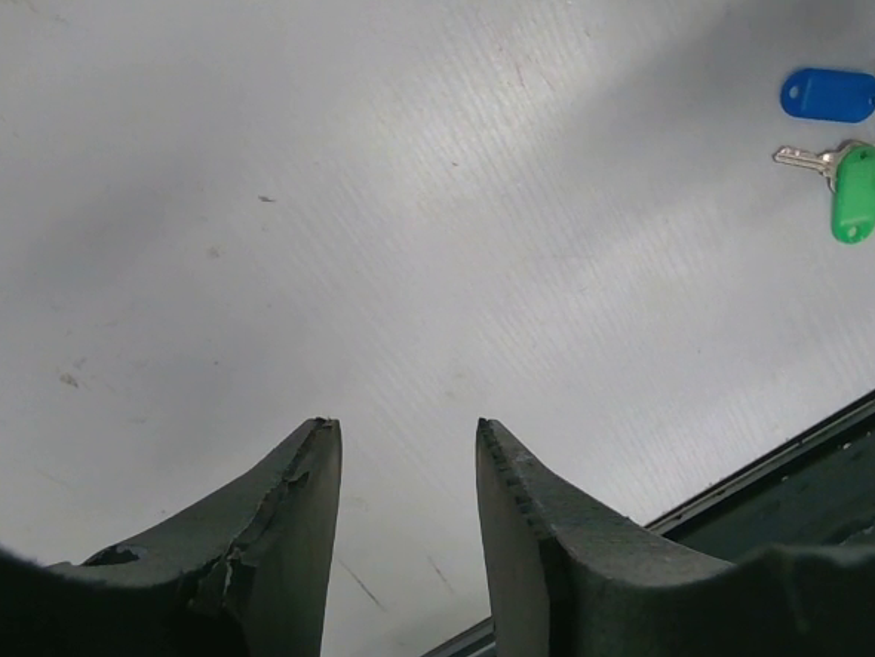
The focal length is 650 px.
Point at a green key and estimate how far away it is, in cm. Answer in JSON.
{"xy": [860, 166], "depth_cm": 31.2}
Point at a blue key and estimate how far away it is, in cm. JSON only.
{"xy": [826, 95], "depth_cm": 29.7}
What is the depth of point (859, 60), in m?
0.300
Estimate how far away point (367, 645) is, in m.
0.392
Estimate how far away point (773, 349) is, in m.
0.347
